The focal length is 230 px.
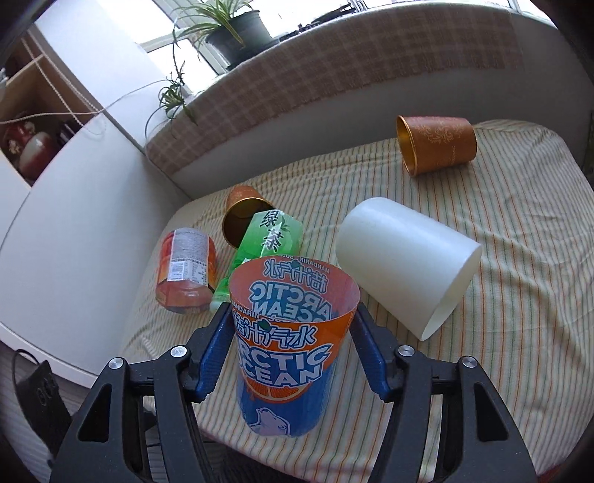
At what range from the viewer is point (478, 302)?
0.433 feet

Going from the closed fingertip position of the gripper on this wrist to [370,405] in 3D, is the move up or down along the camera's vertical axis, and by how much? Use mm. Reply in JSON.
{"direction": "down", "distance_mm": 83}

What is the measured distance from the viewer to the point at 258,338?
84mm

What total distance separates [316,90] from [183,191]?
51.5 cm

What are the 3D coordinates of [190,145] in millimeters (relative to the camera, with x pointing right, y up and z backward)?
(-256, 257, -494)

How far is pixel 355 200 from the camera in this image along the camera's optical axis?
10.17 inches

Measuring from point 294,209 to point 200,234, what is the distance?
0.439ft

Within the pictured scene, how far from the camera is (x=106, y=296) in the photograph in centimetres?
42.3

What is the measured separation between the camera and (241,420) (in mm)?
172

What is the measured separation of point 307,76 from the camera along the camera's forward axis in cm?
31.9

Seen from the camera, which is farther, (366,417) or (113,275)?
(113,275)

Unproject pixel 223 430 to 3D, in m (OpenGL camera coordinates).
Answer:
(-0.071, -0.188, -0.171)

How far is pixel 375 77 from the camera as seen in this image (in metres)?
0.29

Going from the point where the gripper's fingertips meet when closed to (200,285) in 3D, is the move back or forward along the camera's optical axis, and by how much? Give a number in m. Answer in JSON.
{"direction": "forward", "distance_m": 0.119}

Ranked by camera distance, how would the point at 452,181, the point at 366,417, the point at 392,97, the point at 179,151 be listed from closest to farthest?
the point at 366,417 → the point at 452,181 → the point at 392,97 → the point at 179,151

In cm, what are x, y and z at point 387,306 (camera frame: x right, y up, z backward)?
(6.4, -4.0, -14.1)

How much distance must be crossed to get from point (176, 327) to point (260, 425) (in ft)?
0.82

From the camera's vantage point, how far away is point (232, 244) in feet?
0.90

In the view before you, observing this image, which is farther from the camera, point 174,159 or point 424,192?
point 174,159

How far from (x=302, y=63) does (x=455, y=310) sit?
0.41 meters

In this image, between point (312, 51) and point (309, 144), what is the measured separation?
0.20 meters

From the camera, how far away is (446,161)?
189 mm

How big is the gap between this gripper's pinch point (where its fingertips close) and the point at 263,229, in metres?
0.11

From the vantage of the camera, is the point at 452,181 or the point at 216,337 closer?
the point at 216,337

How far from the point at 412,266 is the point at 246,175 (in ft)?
1.67

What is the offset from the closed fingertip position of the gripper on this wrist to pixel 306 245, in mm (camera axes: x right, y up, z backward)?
(14, 39, -130)

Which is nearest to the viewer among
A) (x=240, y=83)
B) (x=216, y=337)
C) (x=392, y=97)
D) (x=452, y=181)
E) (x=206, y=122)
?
(x=216, y=337)
